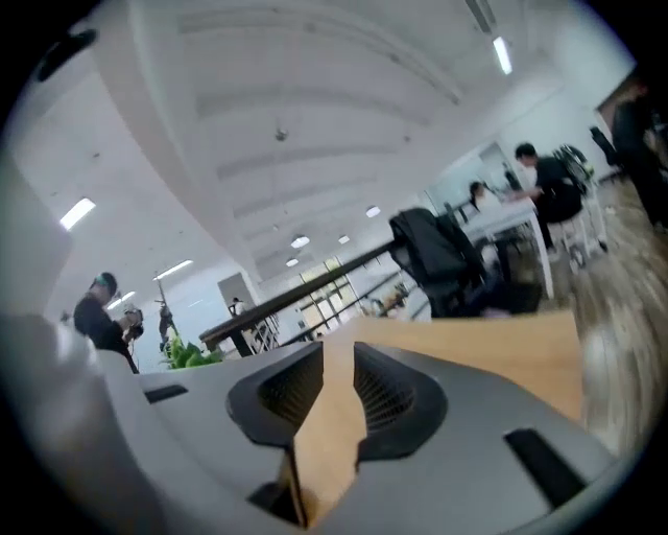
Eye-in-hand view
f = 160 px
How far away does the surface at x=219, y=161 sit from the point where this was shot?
Around 214.3 cm.
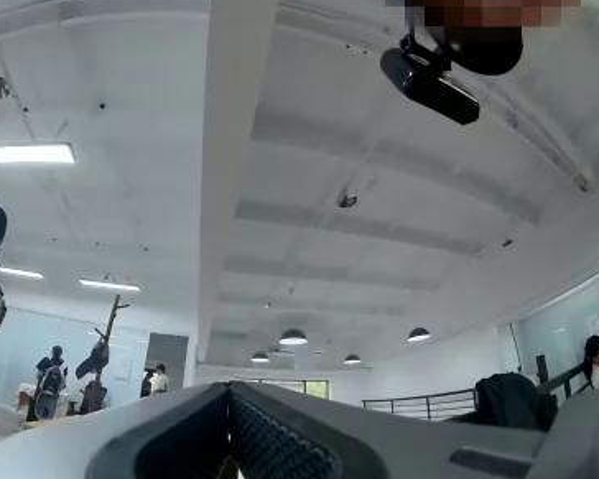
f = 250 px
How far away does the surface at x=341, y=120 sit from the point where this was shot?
Around 254.9 cm.
